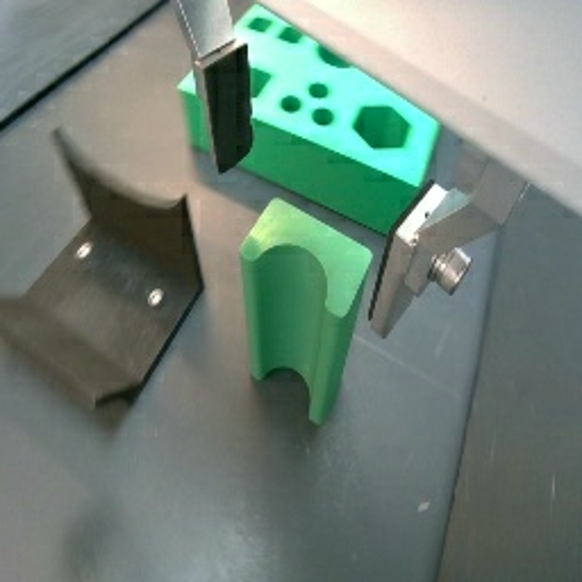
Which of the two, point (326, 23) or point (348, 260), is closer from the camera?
point (326, 23)

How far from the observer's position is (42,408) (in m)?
0.242

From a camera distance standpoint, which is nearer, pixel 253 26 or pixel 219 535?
pixel 219 535

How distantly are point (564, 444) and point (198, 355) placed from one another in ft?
0.742

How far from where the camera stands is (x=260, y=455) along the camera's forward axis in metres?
0.230

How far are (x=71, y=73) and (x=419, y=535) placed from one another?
0.510 m

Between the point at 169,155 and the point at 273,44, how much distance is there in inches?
5.53

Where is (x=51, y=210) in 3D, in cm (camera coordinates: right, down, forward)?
(-21.7, -5.7, 32.7)

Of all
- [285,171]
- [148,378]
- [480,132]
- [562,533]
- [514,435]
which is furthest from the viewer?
[285,171]

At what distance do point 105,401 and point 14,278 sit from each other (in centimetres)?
14.9

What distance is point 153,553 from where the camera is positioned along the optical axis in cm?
20.4

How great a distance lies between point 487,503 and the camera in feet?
0.644

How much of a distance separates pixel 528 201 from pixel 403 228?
27.4 cm

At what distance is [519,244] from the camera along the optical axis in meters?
0.290

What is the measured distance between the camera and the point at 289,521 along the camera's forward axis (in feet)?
0.697

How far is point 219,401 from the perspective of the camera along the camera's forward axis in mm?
246

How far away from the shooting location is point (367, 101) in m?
0.326

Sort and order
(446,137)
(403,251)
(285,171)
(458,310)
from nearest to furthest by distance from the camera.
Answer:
(403,251)
(458,310)
(285,171)
(446,137)

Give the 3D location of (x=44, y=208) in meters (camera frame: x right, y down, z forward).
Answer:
(-0.224, -0.058, 0.328)

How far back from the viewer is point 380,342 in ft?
0.882

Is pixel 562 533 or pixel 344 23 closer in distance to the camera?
pixel 344 23

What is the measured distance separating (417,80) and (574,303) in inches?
8.89

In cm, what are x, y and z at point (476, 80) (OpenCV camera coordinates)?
(3.6, -2.9, 6.5)
